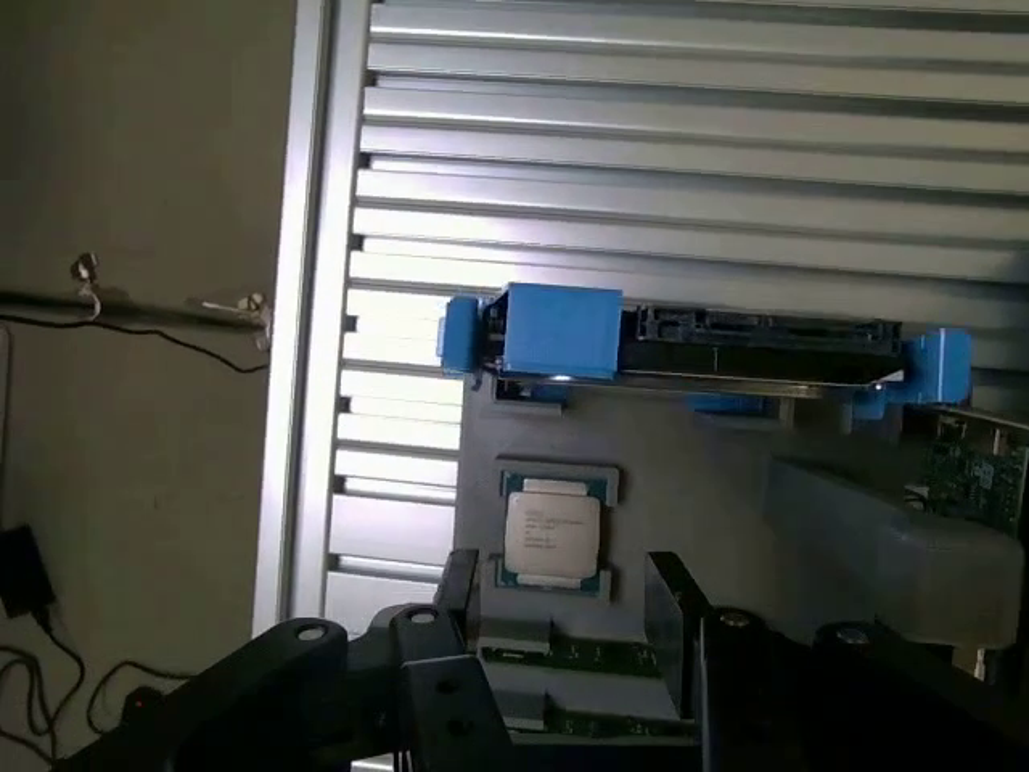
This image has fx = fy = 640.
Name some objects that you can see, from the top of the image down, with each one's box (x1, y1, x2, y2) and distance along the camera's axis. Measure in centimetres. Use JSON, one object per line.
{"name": "green circuit board", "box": [924, 431, 1029, 537], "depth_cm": 23.3}
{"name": "green circuit board", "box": [479, 635, 661, 679], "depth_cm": 28.8}

